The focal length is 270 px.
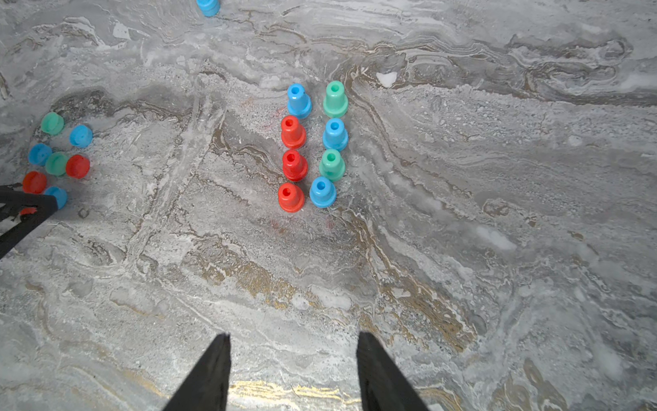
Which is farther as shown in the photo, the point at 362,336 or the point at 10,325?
the point at 10,325

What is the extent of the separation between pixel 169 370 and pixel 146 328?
4.5 centimetres

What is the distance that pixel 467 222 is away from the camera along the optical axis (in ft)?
0.878

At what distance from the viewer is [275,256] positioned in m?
0.267

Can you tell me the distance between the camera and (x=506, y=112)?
287 millimetres

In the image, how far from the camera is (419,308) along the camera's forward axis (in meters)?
0.255

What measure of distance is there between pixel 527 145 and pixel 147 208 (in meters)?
0.392

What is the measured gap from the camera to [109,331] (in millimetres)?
257

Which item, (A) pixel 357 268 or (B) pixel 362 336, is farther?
(A) pixel 357 268

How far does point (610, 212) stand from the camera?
266mm

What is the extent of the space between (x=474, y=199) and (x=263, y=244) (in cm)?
20.6

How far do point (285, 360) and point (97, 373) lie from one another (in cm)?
19.3

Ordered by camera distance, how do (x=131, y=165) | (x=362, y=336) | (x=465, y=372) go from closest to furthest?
(x=362, y=336), (x=465, y=372), (x=131, y=165)

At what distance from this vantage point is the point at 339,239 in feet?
0.880

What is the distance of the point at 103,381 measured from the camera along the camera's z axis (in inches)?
9.77

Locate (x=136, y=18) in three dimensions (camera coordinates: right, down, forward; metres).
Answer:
(-0.263, -0.237, 0.332)

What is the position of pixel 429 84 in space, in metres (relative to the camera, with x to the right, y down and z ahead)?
(0.104, -0.119, 0.296)

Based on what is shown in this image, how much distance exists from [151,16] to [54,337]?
0.379 metres

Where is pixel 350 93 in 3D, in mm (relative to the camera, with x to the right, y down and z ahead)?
(22, -114, 297)

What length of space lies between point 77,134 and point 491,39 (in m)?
0.484

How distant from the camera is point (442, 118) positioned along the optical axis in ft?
0.944

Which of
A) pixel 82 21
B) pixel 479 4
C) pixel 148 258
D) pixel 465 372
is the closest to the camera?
pixel 465 372

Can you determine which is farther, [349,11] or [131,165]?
[349,11]
